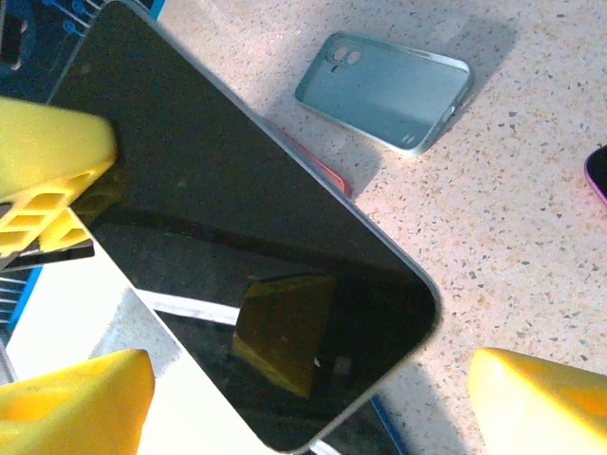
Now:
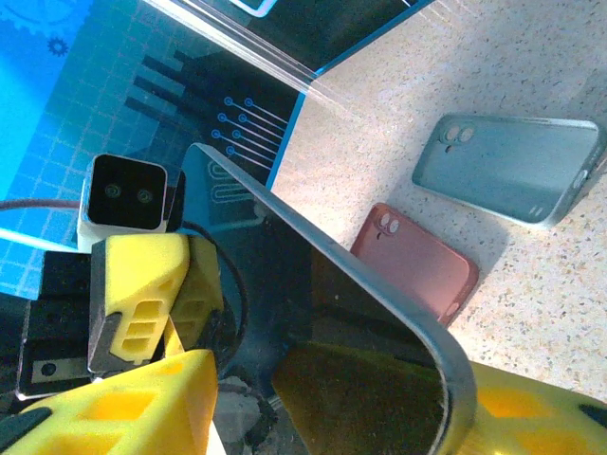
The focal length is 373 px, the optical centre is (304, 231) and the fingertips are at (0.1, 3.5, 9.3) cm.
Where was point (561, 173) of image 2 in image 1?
[433, 107]
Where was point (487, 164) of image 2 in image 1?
[371, 89]
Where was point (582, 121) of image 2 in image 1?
[457, 61]
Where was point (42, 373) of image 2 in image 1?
out of view
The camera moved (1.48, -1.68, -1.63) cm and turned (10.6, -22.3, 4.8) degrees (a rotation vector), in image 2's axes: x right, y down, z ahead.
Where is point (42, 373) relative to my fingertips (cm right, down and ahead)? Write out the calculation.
Same point in image 1: out of view, so can't triangulate
Depth ≈ 17.1 cm
Right of the camera ≈ -12.2 cm
Down from the camera ≈ 6.6 cm
Offset = (right, down, depth) - fingertips = (-12.2, 6.6, 17.1) - (0.1, 3.5, 9.3) = (-12.3, 3.1, 7.8) cm
Between the fingers? no
